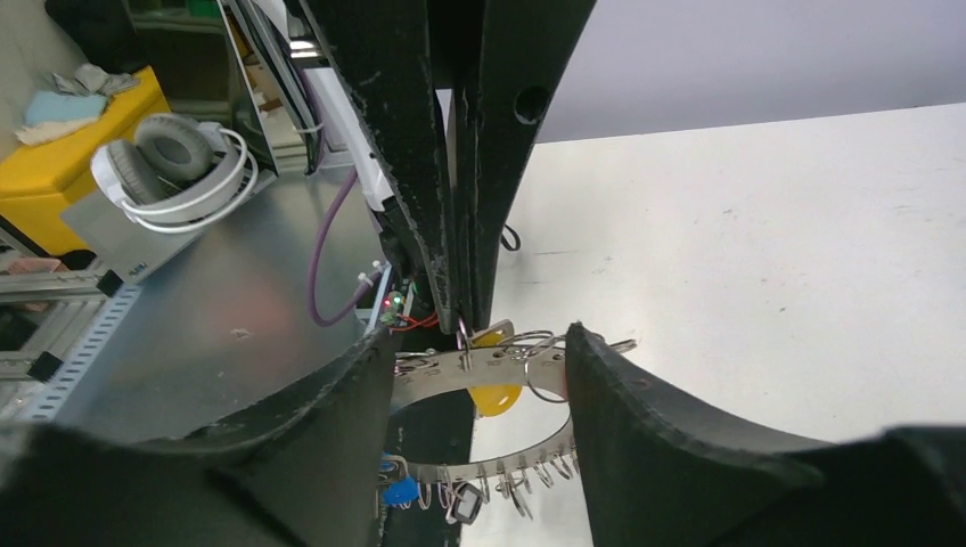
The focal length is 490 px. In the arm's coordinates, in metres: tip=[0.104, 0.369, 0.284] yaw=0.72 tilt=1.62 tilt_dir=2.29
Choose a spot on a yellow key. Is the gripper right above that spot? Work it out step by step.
Yellow key: at (494, 398)
Spot straight below the gripper: (479, 336)
Error right in the image ≈ -0.001 m
Error up in the image ≈ -0.003 m
Image right, in the arm's axes = (cos(yaw), sin(yaw)) = (cos(0.72), sin(0.72)) = (0.752, 0.659)
Image up, in the arm's axes = (-sin(yaw), cos(yaw)) = (-0.659, 0.752)
Move = error right * image right + error up * image up = -0.001 * (0.752, 0.659) + (-0.003) * (-0.659, 0.752) = (0.001, -0.003) m
Goal = tip + move = (0.104, 0.369) + (0.001, -0.003) = (0.105, 0.366) m
Distance to move = sqrt(0.001^2 + (-0.003)^2) = 0.003 m
Lined up (within 0.02 m)? 0.003 < 0.02, so yes
